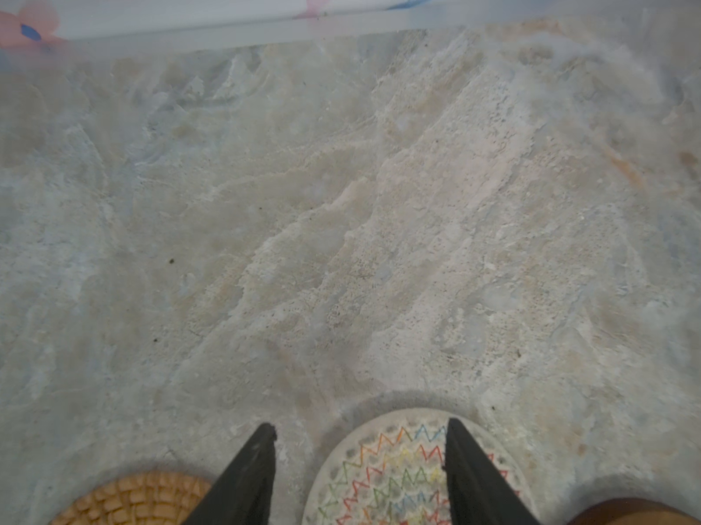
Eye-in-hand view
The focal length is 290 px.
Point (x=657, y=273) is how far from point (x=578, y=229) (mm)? 48
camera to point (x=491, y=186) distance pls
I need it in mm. 162
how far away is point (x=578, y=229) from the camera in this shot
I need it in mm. 161
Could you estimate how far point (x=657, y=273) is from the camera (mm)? 158
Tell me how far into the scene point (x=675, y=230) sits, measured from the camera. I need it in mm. 164
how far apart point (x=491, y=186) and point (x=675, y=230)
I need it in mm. 109
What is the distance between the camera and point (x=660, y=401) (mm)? 144
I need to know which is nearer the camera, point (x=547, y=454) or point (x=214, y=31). point (x=547, y=454)
